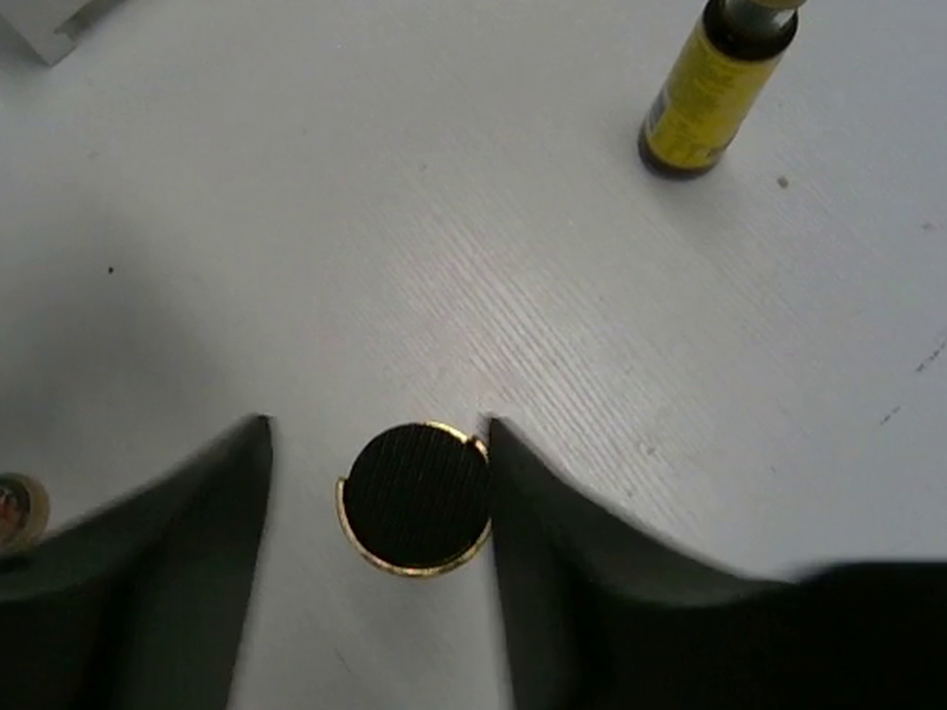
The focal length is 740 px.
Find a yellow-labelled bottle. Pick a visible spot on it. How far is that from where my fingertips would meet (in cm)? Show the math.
Where the fingertips would meet: at (377, 434), depth ≈ 14.9 cm
Yellow-labelled bottle: at (744, 31), depth ≈ 28.2 cm
Forward = object depth − fingertip depth = 28.2 − 14.9 = 13.3 cm
Right of the fingertips ≈ 13.6 cm
Down from the fingertips ≈ -14.0 cm
Distance = √(forward² + right² + down²) = √(13.3² + 13.6² + (-14.0)²) = 23.6 cm
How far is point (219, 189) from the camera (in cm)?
40.8
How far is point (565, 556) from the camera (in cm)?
8.1
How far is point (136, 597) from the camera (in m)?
0.073
